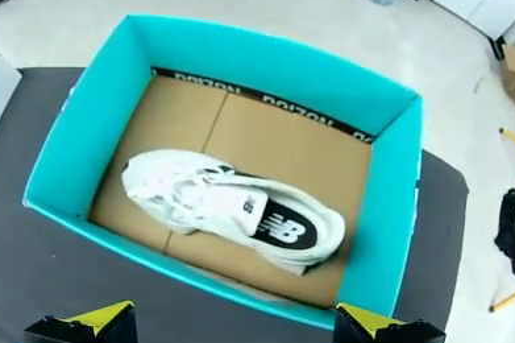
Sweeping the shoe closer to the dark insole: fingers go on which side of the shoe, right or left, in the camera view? left
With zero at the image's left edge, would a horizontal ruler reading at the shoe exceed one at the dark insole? no
